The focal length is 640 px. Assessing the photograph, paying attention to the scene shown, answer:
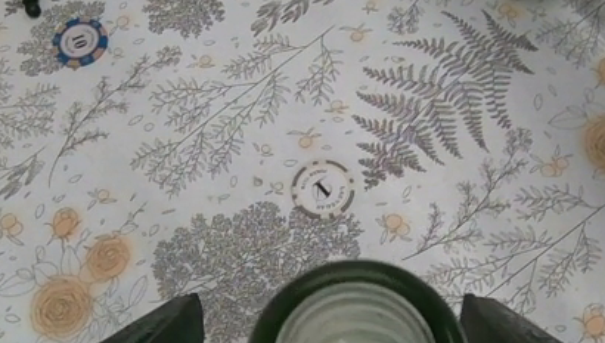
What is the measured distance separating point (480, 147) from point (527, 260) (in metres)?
0.080

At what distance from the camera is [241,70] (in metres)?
0.451

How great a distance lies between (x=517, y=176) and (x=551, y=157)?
26 mm

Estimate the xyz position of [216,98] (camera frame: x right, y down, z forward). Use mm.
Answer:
(-58, -49, 443)

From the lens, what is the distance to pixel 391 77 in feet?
1.433

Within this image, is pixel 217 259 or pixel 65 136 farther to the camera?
pixel 65 136

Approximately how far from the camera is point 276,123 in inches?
16.96

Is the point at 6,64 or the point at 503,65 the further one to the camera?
the point at 6,64

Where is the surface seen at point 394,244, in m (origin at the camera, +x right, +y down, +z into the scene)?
(0.057, 0.045, 0.389)

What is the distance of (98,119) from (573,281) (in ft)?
1.074

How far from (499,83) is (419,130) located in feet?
0.213

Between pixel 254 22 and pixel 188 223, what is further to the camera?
pixel 254 22

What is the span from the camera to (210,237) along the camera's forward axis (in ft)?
1.320

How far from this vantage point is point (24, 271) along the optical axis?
0.405 metres

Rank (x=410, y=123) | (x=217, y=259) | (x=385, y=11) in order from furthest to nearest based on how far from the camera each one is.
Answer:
(x=385, y=11), (x=410, y=123), (x=217, y=259)

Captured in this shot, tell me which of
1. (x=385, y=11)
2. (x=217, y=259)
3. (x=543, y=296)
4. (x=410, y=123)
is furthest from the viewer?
(x=385, y=11)

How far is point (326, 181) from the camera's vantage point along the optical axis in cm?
40.7

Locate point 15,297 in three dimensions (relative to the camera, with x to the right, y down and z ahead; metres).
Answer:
(-0.179, 0.079, 0.398)

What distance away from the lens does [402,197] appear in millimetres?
401

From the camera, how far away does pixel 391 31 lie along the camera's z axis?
45.2 cm

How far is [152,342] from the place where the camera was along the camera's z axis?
0.109 meters

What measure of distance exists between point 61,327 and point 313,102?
8.46 inches

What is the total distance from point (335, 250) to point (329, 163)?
58 millimetres
